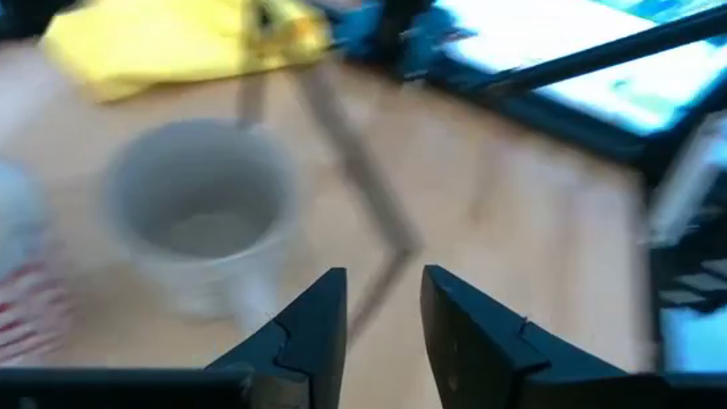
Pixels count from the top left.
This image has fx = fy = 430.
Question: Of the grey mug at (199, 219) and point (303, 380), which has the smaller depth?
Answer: point (303, 380)

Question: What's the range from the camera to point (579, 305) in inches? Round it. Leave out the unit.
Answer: 16

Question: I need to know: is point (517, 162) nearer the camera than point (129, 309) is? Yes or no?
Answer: no

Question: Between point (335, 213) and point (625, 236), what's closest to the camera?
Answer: point (335, 213)

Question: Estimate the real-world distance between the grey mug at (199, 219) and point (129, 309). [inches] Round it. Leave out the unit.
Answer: 3

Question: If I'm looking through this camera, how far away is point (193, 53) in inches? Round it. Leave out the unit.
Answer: 19

